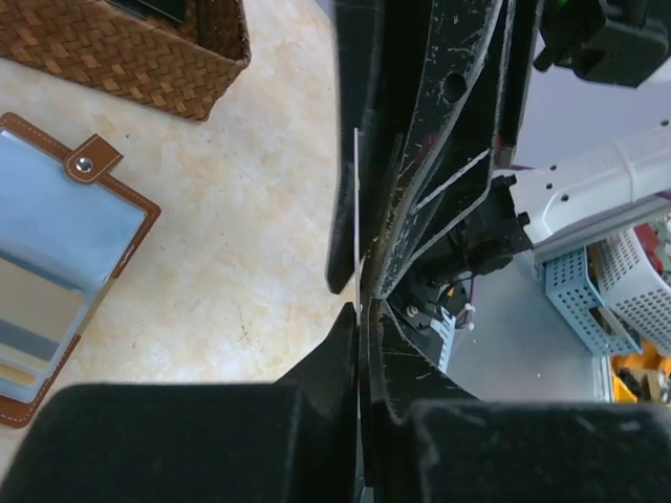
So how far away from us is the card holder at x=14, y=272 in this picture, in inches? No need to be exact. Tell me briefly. About 11 in from the camera.
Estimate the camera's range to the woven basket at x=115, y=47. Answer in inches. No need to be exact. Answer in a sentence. Its depth is about 13 in.
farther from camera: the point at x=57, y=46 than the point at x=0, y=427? Yes.
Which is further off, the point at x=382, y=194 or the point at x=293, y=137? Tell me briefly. the point at x=293, y=137
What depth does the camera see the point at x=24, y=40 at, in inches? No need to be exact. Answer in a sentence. It's roughly 12 in from the lens.
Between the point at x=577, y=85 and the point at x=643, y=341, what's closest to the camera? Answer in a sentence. That's the point at x=577, y=85.
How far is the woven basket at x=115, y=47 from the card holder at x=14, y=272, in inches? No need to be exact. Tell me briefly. Around 7 in.
